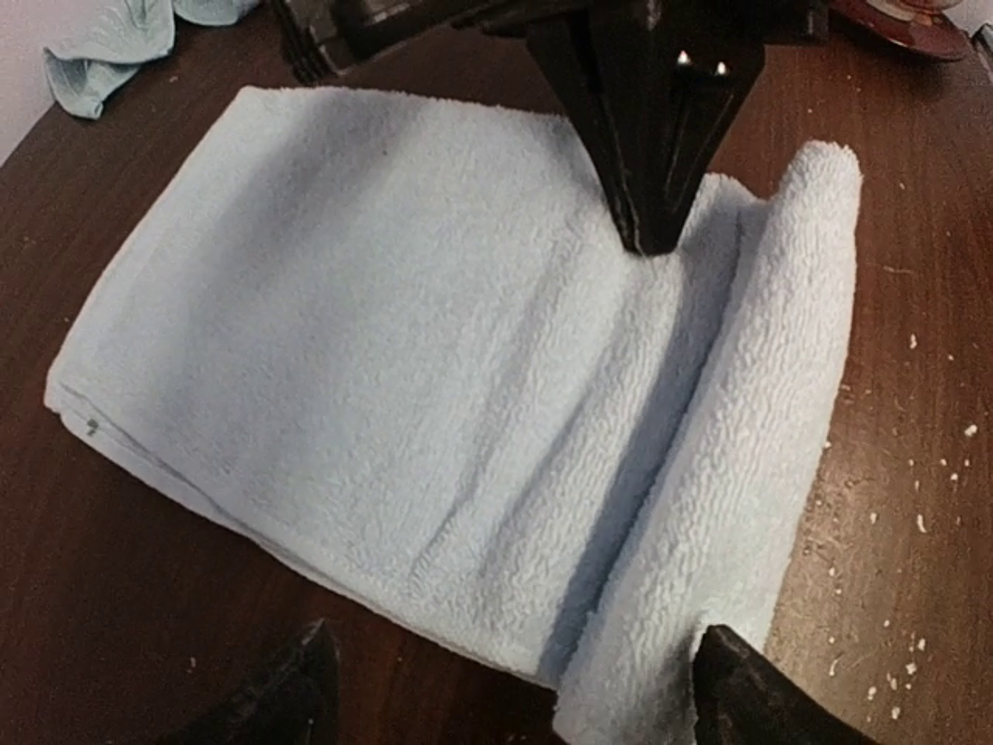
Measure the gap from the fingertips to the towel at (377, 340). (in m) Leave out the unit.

0.096

